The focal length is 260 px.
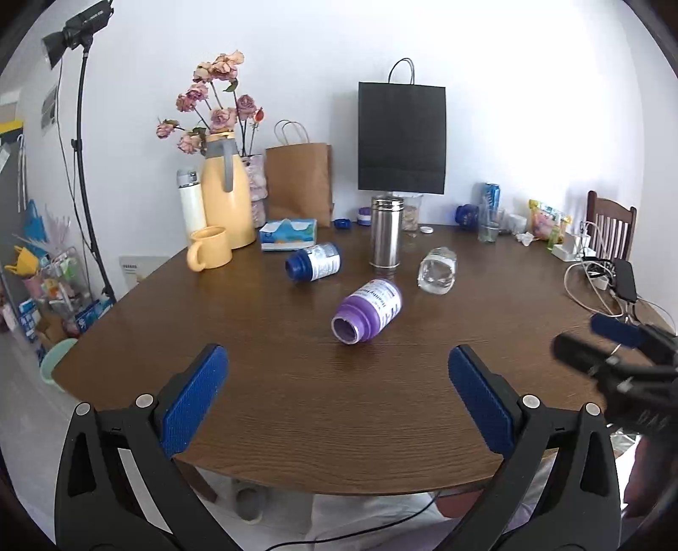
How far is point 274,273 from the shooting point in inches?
20.76

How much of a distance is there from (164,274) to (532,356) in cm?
74.9

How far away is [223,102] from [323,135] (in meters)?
0.383

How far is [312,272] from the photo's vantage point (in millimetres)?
463

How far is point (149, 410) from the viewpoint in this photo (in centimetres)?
5.7

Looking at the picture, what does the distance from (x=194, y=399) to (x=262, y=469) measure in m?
0.175

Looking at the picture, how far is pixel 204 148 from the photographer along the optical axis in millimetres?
622

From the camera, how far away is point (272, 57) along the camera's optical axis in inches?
24.65

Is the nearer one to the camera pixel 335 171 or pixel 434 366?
pixel 434 366

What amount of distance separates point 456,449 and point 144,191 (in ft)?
4.203

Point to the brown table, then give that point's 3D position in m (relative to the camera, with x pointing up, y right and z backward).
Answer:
(297, 403), at (-0.144, -0.044, -0.255)

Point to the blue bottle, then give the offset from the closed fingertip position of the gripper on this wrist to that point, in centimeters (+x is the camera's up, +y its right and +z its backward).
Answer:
(315, 262), offset (5.0, -3.9, -33.0)

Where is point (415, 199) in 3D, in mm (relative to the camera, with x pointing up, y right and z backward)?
(208, 228, -724)

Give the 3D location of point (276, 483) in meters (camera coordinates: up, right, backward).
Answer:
(-0.189, -0.054, -0.169)

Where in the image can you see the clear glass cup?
(437, 271)

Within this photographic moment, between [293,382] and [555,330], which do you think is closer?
[293,382]

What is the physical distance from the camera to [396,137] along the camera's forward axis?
63.4 centimetres

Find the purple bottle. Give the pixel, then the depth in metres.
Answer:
[368, 310], 0.317 metres

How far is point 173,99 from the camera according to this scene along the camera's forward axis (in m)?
0.695

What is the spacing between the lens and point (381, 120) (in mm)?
621

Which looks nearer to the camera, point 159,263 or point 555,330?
point 555,330
